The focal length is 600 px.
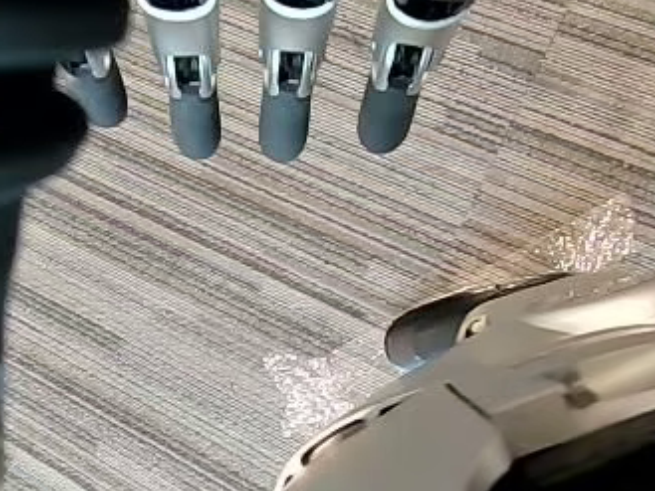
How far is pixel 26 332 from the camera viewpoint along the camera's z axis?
24.70 inches

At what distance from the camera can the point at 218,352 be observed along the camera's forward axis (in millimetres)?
607

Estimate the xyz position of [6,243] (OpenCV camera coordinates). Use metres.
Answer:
(-0.034, 0.000, 0.059)

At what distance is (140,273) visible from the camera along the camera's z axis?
615 millimetres

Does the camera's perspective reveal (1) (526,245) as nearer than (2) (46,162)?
No

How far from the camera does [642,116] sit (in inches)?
22.90

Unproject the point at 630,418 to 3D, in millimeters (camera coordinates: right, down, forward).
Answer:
(85, 50, 180)

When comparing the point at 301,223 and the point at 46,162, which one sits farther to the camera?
the point at 301,223

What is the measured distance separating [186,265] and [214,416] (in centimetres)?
16.2

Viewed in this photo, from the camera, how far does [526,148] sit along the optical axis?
58.7cm

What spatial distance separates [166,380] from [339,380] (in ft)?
0.599

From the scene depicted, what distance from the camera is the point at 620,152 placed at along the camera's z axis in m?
0.582

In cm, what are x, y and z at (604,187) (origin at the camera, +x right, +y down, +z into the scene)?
(24.4, -5.0, 58.2)

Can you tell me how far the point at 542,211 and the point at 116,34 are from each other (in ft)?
1.852

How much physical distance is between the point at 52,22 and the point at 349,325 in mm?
555

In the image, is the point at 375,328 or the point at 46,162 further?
the point at 375,328

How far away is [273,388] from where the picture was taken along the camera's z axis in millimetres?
601

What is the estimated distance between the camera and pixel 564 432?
175 millimetres

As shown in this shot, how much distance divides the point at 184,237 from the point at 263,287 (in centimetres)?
9.9

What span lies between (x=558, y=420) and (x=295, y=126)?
11.5cm

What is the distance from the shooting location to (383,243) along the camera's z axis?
0.594 metres
